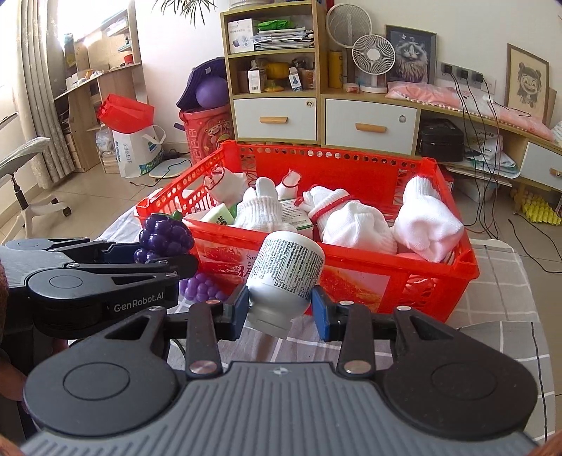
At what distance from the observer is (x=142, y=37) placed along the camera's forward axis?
3.801 feet

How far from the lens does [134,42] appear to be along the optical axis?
117.5cm

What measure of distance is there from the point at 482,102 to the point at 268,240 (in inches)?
45.59

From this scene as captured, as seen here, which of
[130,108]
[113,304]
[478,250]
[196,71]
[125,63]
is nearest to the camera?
[113,304]

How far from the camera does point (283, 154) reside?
45.0 centimetres

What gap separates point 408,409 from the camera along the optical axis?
0.039m

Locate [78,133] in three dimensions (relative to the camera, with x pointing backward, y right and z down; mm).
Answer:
(-1524, -1619, -757)

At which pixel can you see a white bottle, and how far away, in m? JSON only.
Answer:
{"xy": [284, 276], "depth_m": 0.140}

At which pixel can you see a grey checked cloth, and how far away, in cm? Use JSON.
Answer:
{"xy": [498, 301], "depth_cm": 26.8}

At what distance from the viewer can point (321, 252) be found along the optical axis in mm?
155

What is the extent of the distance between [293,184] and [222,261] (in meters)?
0.159

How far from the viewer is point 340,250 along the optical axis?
226mm

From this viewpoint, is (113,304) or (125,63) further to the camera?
(125,63)

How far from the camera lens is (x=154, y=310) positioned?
0.085 metres

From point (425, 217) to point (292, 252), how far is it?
160 mm

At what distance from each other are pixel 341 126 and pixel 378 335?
1.007 meters

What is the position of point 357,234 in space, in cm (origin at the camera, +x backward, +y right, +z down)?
(-25.2, 7.4, 0.6)

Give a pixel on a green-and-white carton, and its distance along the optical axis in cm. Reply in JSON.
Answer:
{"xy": [220, 216], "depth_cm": 31.2}

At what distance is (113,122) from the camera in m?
1.122

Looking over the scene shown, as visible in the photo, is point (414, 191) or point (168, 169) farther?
point (168, 169)
